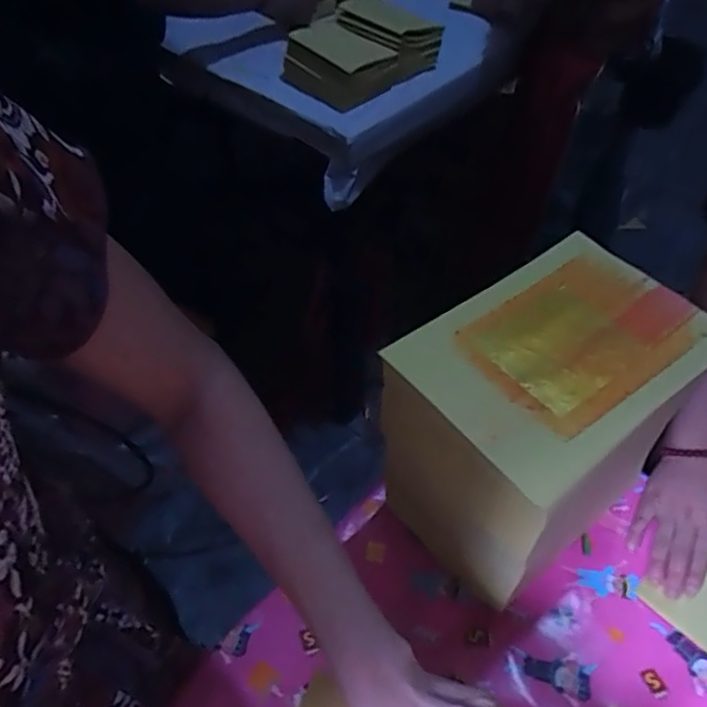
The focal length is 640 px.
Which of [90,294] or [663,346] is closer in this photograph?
[90,294]

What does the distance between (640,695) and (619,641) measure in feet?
0.15

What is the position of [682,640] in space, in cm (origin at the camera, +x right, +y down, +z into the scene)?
(30.6, 26.7, 60.5)

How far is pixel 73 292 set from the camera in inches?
11.86

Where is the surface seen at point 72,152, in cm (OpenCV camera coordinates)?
(-13.2, -9.4, 30.0)

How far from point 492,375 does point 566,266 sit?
0.14m

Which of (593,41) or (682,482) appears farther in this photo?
(593,41)

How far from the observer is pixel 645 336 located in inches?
19.73

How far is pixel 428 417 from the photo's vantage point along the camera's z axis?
48.0cm

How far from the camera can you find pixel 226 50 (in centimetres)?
118.9

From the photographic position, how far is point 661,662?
0.59 meters

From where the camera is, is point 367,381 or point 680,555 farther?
point 367,381

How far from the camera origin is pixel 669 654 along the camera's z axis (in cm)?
59.7

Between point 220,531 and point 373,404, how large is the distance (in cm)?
46.8

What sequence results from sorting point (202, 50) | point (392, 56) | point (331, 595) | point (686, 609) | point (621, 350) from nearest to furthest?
point (331, 595)
point (621, 350)
point (686, 609)
point (392, 56)
point (202, 50)

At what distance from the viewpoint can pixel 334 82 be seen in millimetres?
1072

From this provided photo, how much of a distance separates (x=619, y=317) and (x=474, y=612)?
0.31 meters

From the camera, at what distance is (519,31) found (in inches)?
47.37

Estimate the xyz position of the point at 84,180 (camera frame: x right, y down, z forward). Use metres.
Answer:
(-0.129, -0.083, 0.308)

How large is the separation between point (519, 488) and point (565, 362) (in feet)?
0.38

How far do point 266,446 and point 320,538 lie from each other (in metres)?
0.07

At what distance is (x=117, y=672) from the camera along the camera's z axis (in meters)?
0.45

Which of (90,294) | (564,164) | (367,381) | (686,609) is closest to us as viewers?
(90,294)
